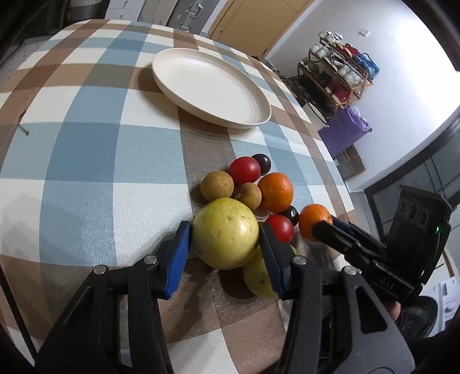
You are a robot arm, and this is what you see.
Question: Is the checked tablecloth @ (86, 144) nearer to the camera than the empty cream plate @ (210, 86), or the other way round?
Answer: The checked tablecloth sits closer.

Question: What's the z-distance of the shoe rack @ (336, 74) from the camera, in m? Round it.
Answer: Around 1.10m.

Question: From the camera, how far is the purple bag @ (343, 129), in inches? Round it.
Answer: Roughly 44in.

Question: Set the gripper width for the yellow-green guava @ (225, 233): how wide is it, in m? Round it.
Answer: It's about 0.04m across.

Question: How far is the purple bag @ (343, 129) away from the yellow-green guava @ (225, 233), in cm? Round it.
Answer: It comes to 144cm.

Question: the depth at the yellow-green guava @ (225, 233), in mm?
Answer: 103mm or so.

